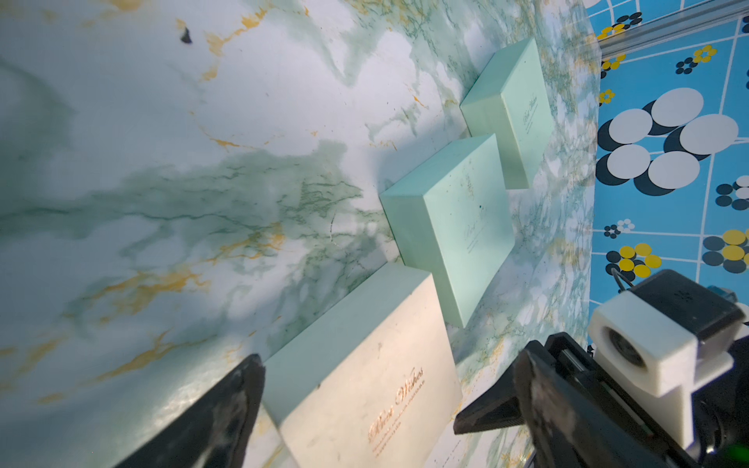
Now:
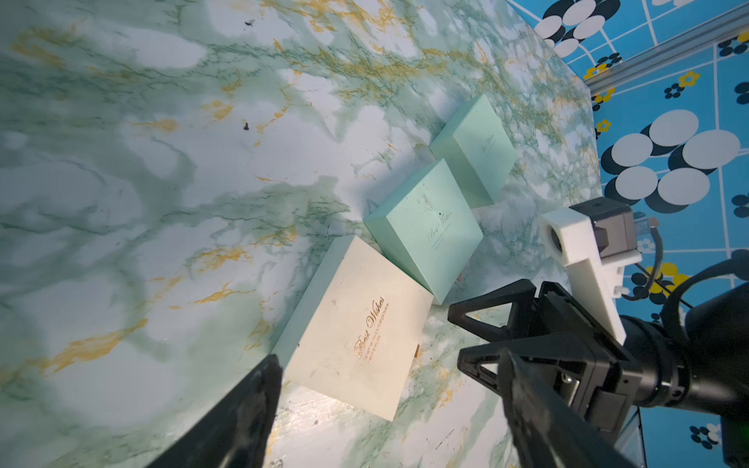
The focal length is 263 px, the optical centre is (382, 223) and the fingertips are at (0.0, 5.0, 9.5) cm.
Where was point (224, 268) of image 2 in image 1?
[154, 307]
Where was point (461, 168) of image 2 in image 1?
[499, 139]
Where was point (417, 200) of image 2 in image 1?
[460, 181]
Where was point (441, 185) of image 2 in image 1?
[486, 166]
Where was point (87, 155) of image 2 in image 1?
out of view
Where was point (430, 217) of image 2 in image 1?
[469, 209]
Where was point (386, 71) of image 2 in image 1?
out of view
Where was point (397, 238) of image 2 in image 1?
[433, 240]
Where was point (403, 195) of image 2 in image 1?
[440, 175]
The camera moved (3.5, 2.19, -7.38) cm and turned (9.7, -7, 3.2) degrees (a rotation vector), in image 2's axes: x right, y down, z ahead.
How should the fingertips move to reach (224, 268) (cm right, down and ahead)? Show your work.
Match in image 1: (154, 307)
Lens distortion: small
With the camera's turn undone = (154, 307) rotated by (-9.7, 7, -3.2) degrees = (197, 361)
Shift in y = 361 − 268 = 93 px
Pixels from centre = 361 − 223 = 138 px
Depth = (focal length × move down − pixels from centre × move ahead) / shift = (263 × 2.19 − 138 × (-7.38)) / 93 = (575.97 − (-1018.44)) / 93 = 1594.41 / 93 = 17.1 cm
Right of the camera ≈ -10.3 cm
Down from the camera ≈ 2.7 cm
Offset = (right, down, depth) − fingertips = (-10.3, 2.7, 17.1) − (0.0, 5.0, 9.5) = (-10.3, -2.3, 7.6) cm
Would the fingertips close on that exact spot? no
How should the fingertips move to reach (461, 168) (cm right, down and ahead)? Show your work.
Match in image 1: (499, 139)
Lens distortion: small
With the camera's turn undone = (499, 139) rotated by (-9.7, 7, -3.2) degrees = (530, 175)
Shift in x = 530 − 461 = 69 px
Pixels from centre = 530 − 382 = 148 px
Depth = (focal length × move right − pixels from centre × move ahead) / shift = (263 × 3.5 − 148 × (-7.38)) / 69 = (920.5 − (-1092.24)) / 69 = 2012.74 / 69 = 29.2 cm
Right of the camera ≈ 8.7 cm
Down from the camera ≈ -5.8 cm
Offset = (right, down, depth) − fingertips = (8.7, -5.8, 29.2) − (0.0, 5.0, 9.5) = (8.7, -10.8, 19.7) cm
Would the fingertips close on that exact spot? no
